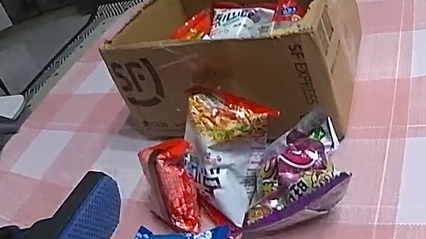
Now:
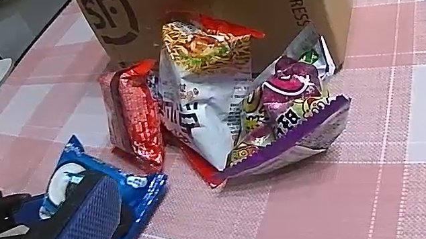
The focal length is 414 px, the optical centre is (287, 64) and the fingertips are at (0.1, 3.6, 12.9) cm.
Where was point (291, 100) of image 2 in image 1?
[302, 172]
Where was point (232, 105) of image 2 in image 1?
[248, 169]
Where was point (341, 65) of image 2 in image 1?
[343, 136]
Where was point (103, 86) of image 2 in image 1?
[141, 160]
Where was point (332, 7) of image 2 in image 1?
[338, 87]
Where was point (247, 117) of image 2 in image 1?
[263, 183]
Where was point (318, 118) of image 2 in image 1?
[324, 188]
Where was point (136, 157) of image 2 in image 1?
[175, 227]
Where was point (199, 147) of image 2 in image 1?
[220, 205]
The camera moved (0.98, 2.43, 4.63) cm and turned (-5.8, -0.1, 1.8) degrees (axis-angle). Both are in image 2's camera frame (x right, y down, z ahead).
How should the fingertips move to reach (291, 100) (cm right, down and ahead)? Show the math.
In image 1: (302, 172)
Lens distortion: too large to triangulate
Estimated depth ~ 23.4 cm
Right of the camera = (x - centre x) * depth / focal length = (291 - 287) * 23.4 / 414 = 0.2 cm
Down from the camera = (y - centre y) * depth / focal length = (100 - 64) * 23.4 / 414 = 2.0 cm
From the fingertips = (right, down, depth) - fingertips = (0.2, 2.0, 23.4) - (0.1, 3.6, 12.9) = (0.1, -1.6, 10.5) cm
Between the fingers? no
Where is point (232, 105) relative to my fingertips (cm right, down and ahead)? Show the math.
In image 1: (248, 169)
Lens distortion: too large to triangulate
Estimated depth ~ 28.4 cm
Right of the camera = (x - centre x) * depth / focal length = (232 - 287) * 28.4 / 414 = -3.8 cm
Down from the camera = (y - centre y) * depth / focal length = (105 - 64) * 28.4 / 414 = 2.8 cm
From the fingertips = (right, down, depth) - fingertips = (-3.8, 2.8, 28.4) - (0.1, 3.6, 12.9) = (-3.9, -0.8, 15.5) cm
Between the fingers? no
